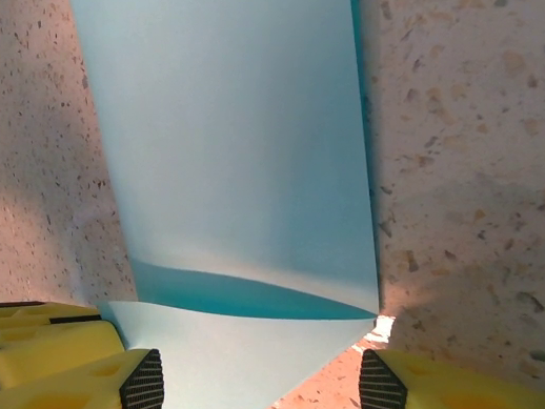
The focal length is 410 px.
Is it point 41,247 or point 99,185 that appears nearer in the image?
point 99,185

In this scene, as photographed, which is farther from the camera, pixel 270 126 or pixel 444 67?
pixel 270 126

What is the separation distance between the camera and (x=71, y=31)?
0.152 meters

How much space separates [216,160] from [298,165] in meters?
0.028

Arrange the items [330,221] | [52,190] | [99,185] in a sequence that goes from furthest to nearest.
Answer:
[52,190] → [99,185] → [330,221]

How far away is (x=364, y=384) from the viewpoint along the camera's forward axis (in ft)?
0.293

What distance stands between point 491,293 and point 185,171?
0.285 feet

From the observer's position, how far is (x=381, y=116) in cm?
8.5

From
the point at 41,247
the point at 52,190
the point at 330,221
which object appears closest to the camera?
the point at 330,221

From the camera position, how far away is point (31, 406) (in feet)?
0.213

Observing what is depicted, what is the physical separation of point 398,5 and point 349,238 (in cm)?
4.8

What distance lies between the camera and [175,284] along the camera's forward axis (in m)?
0.142

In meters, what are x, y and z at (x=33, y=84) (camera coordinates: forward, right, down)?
(0.182, -0.108, -0.054)

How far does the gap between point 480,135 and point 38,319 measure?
0.462 ft

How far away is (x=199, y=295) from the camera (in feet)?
0.441

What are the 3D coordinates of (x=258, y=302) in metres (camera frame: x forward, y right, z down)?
(0.118, -0.004, 0.028)

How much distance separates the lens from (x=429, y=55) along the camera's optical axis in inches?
3.02

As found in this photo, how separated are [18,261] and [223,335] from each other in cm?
18.8

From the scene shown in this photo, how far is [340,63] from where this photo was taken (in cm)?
8.7

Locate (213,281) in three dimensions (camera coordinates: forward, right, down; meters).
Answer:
(0.129, -0.019, 0.024)

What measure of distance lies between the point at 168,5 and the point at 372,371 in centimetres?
10.7

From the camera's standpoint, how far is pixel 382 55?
0.269ft
